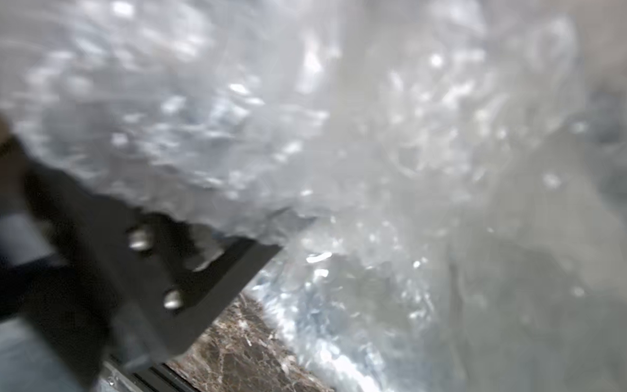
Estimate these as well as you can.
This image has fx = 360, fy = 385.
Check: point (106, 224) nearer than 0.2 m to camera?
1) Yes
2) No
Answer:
1
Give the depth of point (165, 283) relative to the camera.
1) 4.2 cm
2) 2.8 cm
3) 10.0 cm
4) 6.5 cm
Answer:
3
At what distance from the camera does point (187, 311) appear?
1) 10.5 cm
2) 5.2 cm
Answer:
1
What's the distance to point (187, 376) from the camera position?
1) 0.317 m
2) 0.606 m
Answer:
1
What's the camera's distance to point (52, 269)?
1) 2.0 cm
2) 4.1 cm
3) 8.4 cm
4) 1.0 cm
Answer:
3
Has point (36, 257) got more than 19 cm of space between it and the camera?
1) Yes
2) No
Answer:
2
